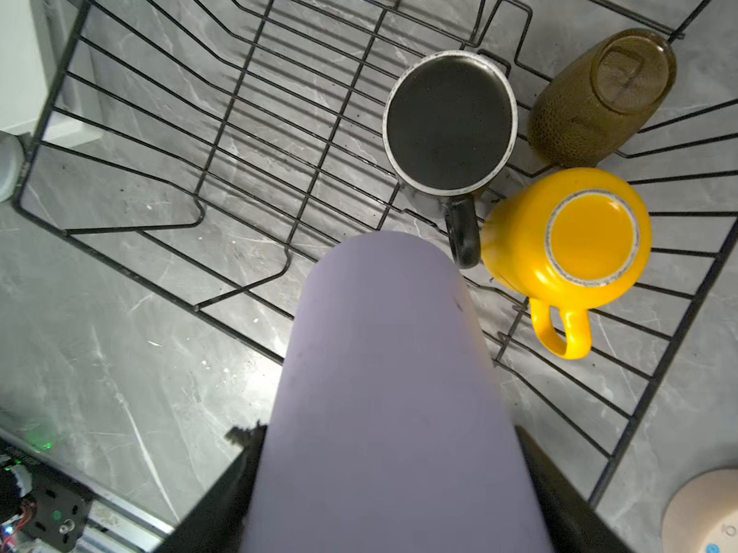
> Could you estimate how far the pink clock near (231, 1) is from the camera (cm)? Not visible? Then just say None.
None
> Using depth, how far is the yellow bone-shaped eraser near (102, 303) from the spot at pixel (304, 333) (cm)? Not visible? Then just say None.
None
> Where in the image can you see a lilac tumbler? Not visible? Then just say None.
(385, 373)
